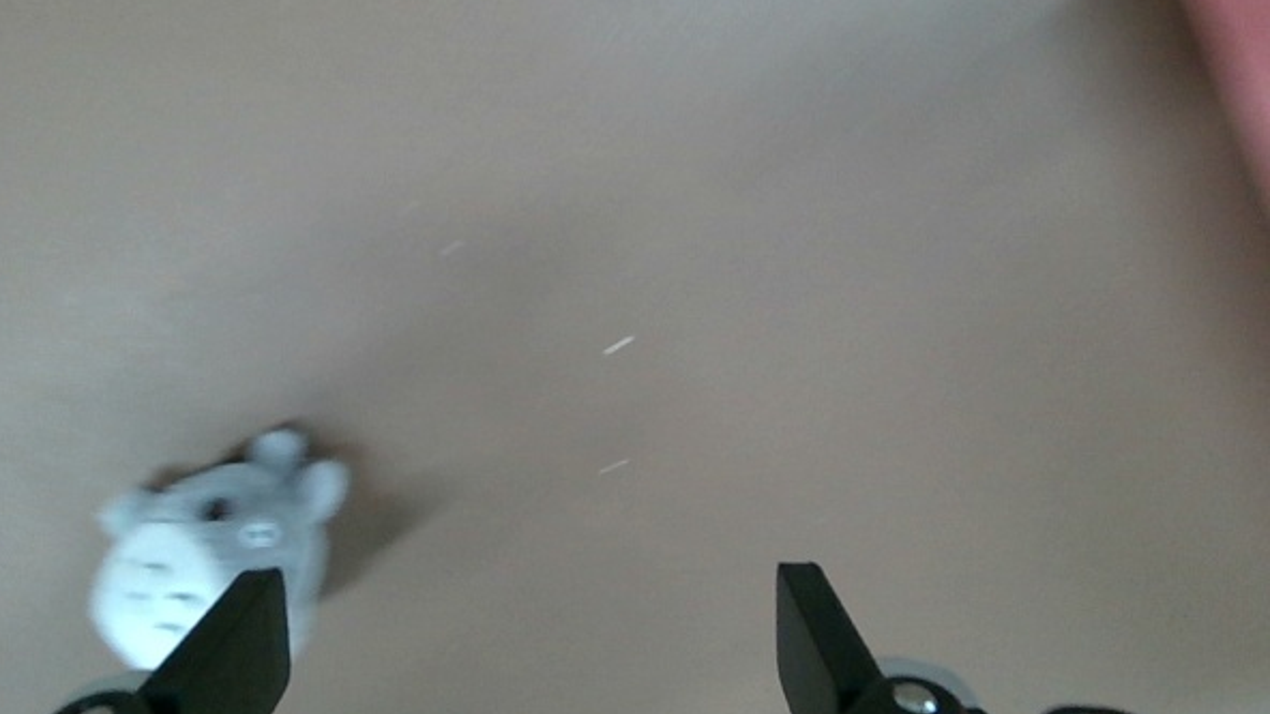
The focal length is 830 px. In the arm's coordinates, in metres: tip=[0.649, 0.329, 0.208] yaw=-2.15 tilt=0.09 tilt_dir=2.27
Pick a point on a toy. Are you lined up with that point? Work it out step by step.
Toy: at (198, 554)
Spot straight below the gripper: (570, 319)
Offset right in the picture ≈ -0.155 m
Offset up in the picture ≈ -0.087 m
Picture right, in the arm's axes = (cos(yaw), sin(yaw)) = (cos(-2.15), sin(-2.15)) = (-0.547, -0.837)
Picture up, in the arm's axes = (-sin(yaw), cos(yaw)) = (0.837, -0.547)
Move = offset right × picture right + offset up × picture up = -0.155 × (-0.547, -0.837) + (-0.087) × (0.837, -0.547) = (0.012, 0.177) m
Goal = tip + move = (0.649, 0.329) + (0.012, 0.177) = (0.661, 0.506) m
Distance to move = √(0.012² + 0.177²) = 0.177 m
Lined up (within 0.02 m)? 0.177 ≥ 0.02, so no
